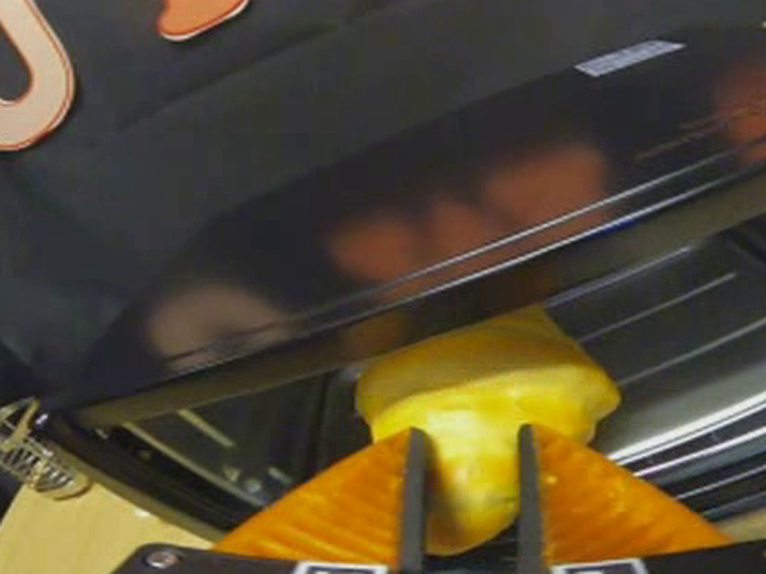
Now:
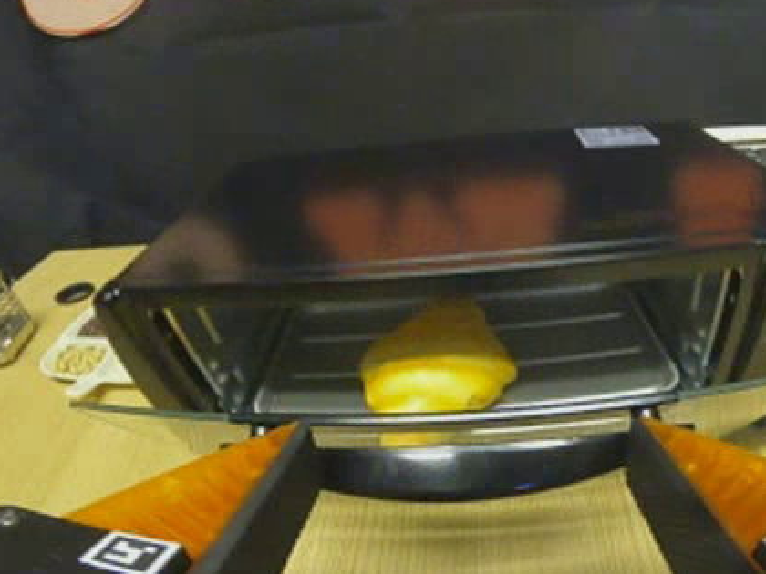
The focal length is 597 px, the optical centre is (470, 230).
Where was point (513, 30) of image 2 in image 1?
[461, 2]
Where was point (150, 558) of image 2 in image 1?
on the gripper
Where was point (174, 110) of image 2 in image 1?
[150, 200]
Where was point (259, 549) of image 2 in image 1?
on the gripper
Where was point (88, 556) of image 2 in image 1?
on the gripper
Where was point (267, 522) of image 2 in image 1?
on the gripper
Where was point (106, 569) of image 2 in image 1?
on the gripper
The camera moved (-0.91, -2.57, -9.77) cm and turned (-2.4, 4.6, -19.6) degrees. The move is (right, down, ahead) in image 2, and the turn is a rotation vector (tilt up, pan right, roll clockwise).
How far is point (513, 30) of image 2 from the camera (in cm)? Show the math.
In image 1: (461, 2)
Lens distortion: too large to triangulate
Estimated depth ≈ 72.1 cm
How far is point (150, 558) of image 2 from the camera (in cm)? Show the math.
In image 1: it moves with the camera, so can't triangulate
Estimated depth ≈ 6.9 cm
